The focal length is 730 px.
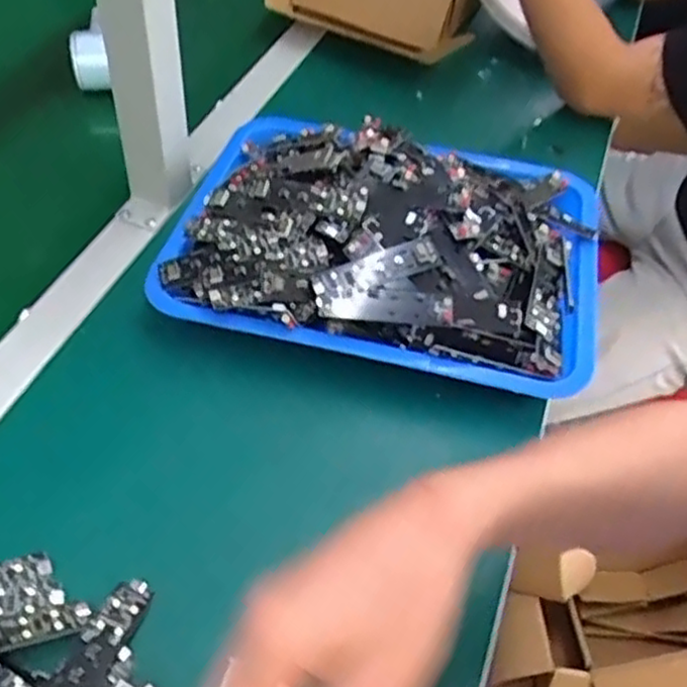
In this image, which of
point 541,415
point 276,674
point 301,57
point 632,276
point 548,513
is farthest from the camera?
point 632,276

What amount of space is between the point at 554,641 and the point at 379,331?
0.54m

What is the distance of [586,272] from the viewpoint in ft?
1.88

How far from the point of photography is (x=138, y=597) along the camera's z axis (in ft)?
1.36

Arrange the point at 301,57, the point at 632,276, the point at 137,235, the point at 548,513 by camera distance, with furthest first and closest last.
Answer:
the point at 632,276, the point at 301,57, the point at 137,235, the point at 548,513

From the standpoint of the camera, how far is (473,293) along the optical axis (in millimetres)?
520

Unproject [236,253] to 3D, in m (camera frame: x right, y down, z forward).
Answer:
(-0.078, -0.066, 0.533)

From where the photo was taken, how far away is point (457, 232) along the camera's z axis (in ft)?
1.74

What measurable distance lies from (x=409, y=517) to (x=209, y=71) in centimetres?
101.6

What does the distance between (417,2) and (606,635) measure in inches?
31.41

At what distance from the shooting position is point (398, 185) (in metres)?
0.55

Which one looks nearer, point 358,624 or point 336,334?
point 358,624

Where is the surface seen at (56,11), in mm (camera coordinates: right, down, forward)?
(-360, -416, 911)

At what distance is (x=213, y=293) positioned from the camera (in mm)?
513

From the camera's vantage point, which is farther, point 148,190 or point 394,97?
point 394,97

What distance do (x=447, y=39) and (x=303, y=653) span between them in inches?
28.11

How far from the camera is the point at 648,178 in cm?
106.2

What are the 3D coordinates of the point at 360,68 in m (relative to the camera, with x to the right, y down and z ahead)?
(0.019, -0.319, 0.842)

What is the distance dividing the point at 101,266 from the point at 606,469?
42.2 cm

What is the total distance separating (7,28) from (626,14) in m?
0.83

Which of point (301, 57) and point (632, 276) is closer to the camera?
point (301, 57)

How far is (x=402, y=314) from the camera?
503 mm

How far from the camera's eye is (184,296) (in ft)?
1.73
